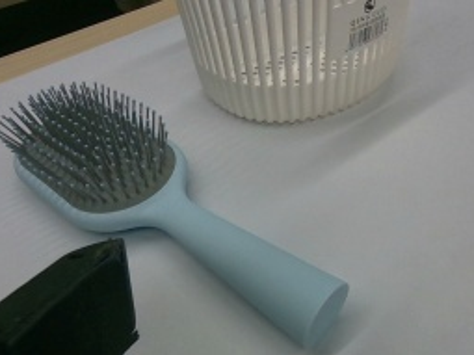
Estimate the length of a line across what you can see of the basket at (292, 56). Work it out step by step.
True span ≈ 13.6 cm
Edge pixels: (194, 61), (396, 61)
Span in the image = 396 - 194 = 202 px
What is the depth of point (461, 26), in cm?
36.2
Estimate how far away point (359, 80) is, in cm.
25.8
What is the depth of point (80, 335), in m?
0.073
